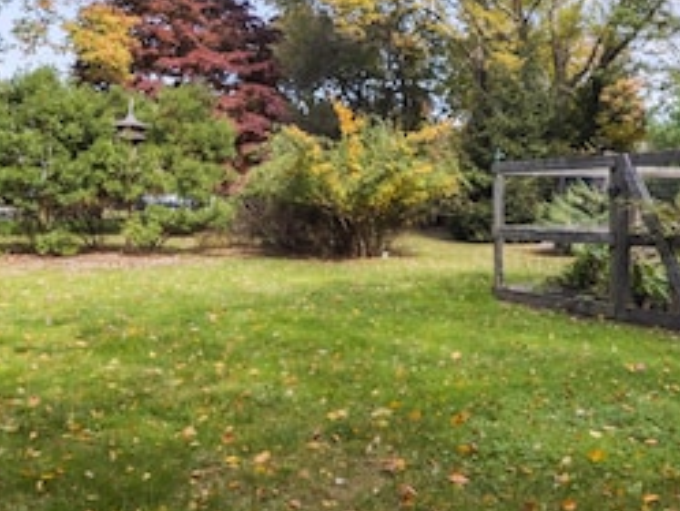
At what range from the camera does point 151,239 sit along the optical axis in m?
14.2

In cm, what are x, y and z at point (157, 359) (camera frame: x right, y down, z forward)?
(-116, 67, 605)

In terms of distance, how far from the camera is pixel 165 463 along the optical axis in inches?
159

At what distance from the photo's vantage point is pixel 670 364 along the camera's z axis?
5417 mm

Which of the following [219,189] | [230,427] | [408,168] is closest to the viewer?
[230,427]

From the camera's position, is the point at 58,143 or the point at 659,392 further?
the point at 58,143

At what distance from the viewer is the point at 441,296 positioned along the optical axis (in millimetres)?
9148

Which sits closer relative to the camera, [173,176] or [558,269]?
[558,269]

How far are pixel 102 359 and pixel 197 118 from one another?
9.51 metres

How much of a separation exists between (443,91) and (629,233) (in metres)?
15.4

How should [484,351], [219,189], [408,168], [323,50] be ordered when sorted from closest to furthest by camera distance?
1. [484,351]
2. [408,168]
3. [219,189]
4. [323,50]

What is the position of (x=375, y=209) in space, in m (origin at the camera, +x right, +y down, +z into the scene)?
(0.63, -0.77, 13.51)

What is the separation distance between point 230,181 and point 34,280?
6.04m

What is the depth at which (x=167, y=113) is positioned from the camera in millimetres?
14685

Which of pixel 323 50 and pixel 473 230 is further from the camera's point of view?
pixel 323 50

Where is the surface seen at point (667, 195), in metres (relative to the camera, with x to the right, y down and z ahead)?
(3.17, -0.58, 7.55)

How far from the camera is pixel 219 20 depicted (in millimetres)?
24651

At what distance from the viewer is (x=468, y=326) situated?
7.10 metres

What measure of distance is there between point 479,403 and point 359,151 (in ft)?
28.5

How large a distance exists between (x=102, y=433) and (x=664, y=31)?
16753mm

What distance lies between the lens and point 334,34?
77.7ft

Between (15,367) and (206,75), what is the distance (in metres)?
19.5

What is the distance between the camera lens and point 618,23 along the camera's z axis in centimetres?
1732
